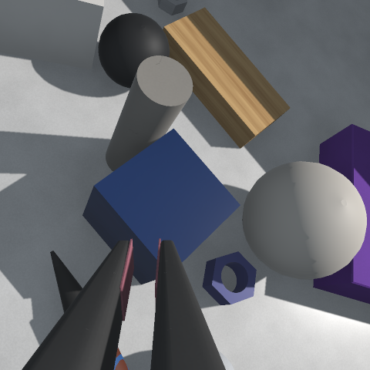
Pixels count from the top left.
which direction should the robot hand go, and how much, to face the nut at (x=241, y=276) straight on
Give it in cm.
Right by 4.7 centimetres, down by 6.6 centimetres.
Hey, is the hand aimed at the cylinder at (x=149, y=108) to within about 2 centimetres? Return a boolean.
False
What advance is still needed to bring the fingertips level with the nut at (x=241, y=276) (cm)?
7.6 centimetres.
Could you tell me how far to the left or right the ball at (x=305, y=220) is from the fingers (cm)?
Right by 7.1 centimetres.
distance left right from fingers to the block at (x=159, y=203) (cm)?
Right by 0.2 centimetres.
